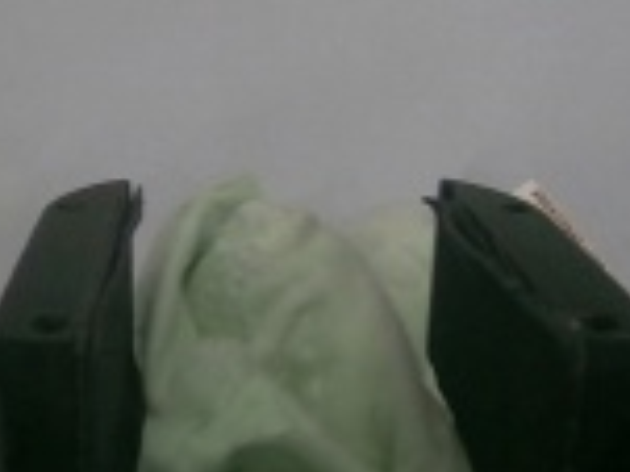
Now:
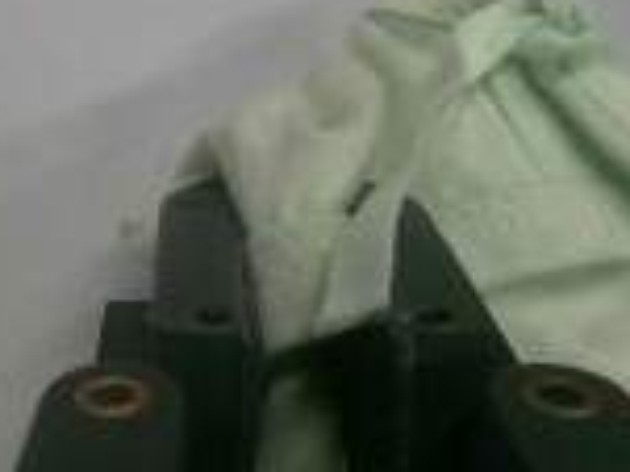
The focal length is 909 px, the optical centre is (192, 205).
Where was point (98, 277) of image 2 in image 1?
out of view
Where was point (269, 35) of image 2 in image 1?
hidden
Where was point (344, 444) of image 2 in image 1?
on the gripper
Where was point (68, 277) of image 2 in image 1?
out of view
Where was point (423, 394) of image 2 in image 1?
on the gripper
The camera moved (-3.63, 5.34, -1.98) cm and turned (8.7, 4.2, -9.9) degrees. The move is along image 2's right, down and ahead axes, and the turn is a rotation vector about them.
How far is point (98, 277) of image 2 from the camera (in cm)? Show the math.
Match in image 1: out of view, so can't triangulate
Depth ~ 12.0 cm
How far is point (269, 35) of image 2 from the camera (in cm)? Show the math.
Match in image 1: hidden, so can't triangulate
Depth ~ 16.2 cm
